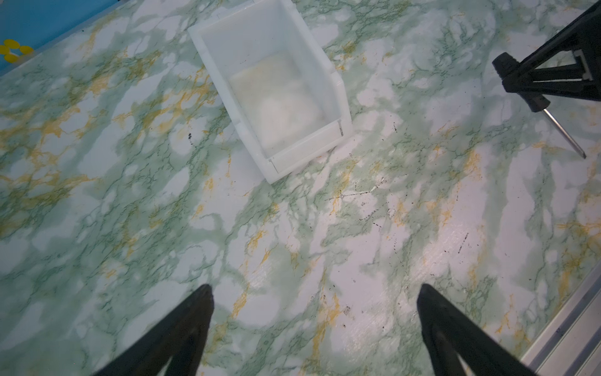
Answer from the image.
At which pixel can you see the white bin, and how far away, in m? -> (302, 152), 0.252 meters
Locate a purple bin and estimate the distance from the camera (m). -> not in the image
